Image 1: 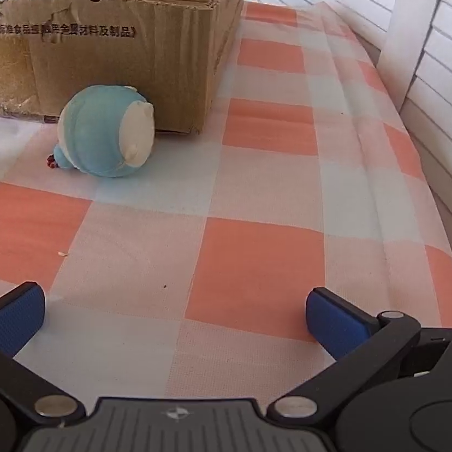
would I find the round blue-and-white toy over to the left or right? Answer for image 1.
Left
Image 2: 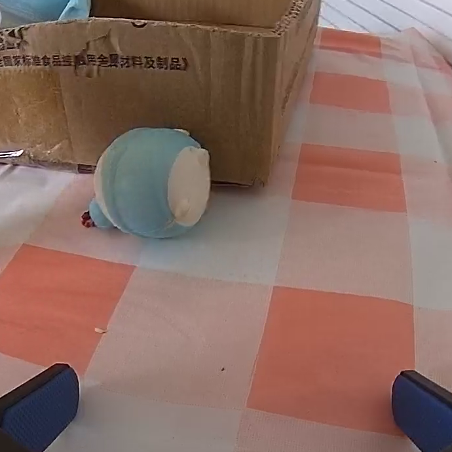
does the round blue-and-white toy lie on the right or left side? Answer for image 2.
Left
